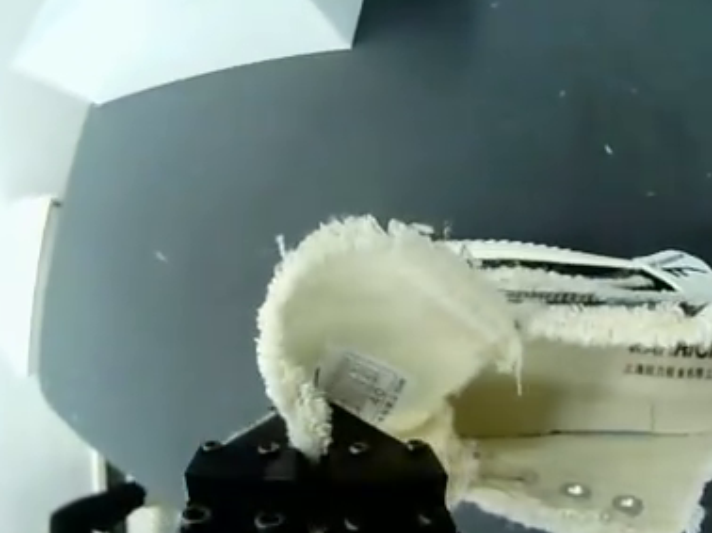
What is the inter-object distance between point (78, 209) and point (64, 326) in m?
0.141

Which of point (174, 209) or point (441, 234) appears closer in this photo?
point (441, 234)

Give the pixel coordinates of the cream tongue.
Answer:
(387,341)

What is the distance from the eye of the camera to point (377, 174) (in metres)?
0.230

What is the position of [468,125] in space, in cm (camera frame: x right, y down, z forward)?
(6.5, -8.0, 21.2)

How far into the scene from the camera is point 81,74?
0.316 m

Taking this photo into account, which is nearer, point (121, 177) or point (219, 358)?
point (219, 358)

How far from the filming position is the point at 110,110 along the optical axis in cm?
39.0

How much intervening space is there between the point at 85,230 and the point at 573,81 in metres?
0.468

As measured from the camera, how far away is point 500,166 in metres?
0.200

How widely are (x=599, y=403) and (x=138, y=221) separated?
37.1 centimetres

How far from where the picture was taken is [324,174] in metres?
0.245

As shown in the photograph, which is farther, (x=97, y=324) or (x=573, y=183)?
(x=97, y=324)

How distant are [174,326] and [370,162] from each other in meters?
0.190

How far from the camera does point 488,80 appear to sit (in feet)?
0.686

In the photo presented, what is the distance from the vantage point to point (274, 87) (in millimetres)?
276

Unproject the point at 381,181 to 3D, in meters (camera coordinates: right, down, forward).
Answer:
(0.015, -0.049, 0.228)

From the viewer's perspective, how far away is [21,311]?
2.456ft
